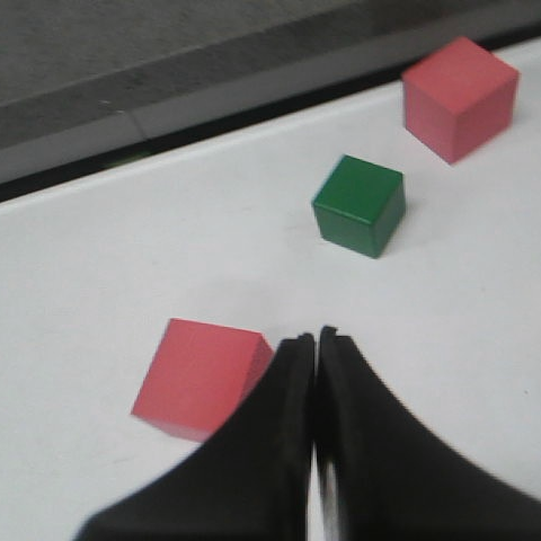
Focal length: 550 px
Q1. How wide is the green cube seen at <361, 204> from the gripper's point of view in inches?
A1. 2.5

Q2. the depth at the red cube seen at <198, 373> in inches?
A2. 12.7

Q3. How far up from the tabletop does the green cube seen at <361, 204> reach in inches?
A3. 1.9

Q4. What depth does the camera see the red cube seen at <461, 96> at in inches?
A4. 15.2

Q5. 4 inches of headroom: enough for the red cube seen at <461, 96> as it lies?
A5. yes

